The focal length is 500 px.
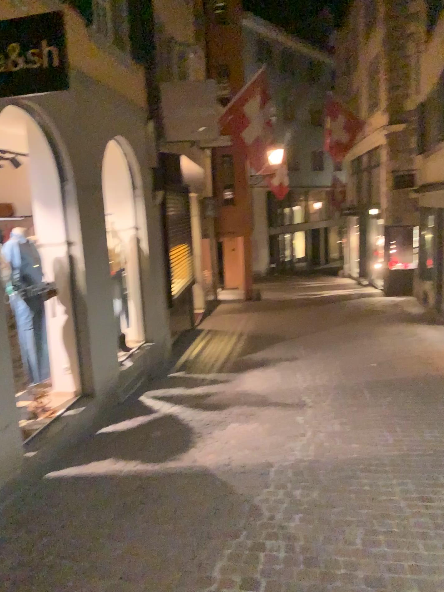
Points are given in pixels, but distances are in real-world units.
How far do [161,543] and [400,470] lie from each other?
6.02 ft

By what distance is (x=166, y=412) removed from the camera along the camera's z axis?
497cm

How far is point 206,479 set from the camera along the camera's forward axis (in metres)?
3.55

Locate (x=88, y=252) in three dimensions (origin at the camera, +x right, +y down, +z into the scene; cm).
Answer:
(-126, -41, 470)

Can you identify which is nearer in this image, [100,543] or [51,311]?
[100,543]

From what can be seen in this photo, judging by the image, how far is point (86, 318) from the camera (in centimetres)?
474

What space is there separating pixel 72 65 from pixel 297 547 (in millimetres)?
4409

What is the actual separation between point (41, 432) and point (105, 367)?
111cm

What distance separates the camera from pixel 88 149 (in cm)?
472

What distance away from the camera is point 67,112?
4.44 meters

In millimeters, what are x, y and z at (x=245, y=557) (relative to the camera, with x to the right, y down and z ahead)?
(125, 1380, 2660)

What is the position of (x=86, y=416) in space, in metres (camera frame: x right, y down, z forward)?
(-1.26, 1.12, 4.65)

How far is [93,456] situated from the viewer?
3.99 metres

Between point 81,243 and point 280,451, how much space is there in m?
2.55

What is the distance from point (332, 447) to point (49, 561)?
2298 mm

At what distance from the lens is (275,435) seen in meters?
4.33

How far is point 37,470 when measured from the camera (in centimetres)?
374

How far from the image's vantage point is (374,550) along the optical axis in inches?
106

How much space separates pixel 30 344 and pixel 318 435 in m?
2.54

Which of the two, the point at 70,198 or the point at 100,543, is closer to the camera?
the point at 100,543
